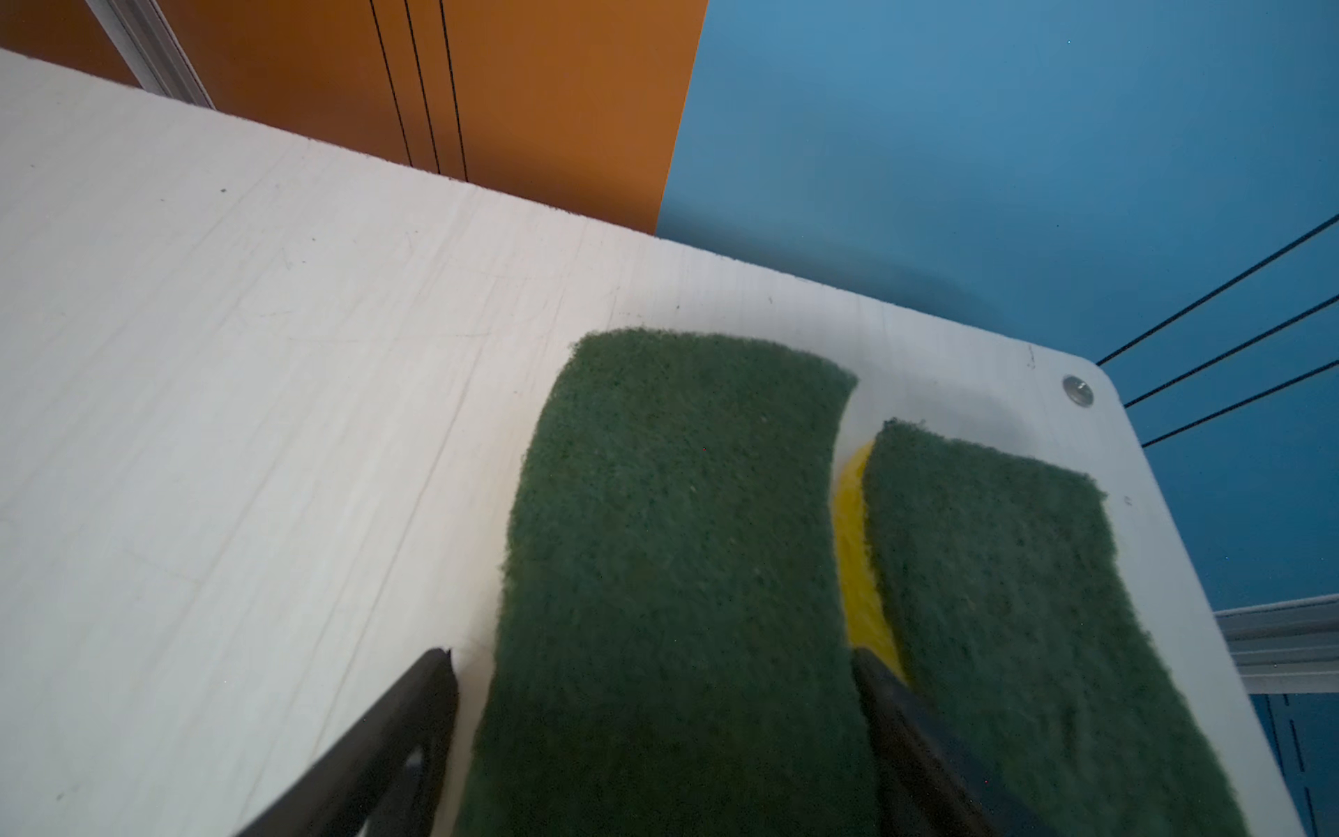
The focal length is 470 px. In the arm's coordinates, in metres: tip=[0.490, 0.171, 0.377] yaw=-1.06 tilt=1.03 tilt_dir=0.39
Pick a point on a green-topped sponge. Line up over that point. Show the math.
Green-topped sponge: pixel (674, 543)
Spot straight below the gripper: (648, 673)
Gap right in the image ≈ 0.004 m
Gap up in the image ≈ 0.022 m
Image right, in the arm's axes = (cos(yaw), sin(yaw)) = (cos(-1.06), sin(-1.06)) = (0.489, -0.872)
Image up, in the arm's axes = (-sin(yaw), cos(yaw)) = (0.872, 0.489)
Move = gap right * image right + gap up * image up = 0.004 * (0.489, -0.872) + 0.022 * (0.872, 0.489) = (0.021, 0.007) m
Target = tip + move = (0.490, 0.171) + (0.021, 0.007) = (0.511, 0.178) m
Distance to move = sqrt(0.021^2 + 0.007^2) = 0.022 m
Lined up before the move (within 0.02 m)? 0.022 >= 0.02, so no
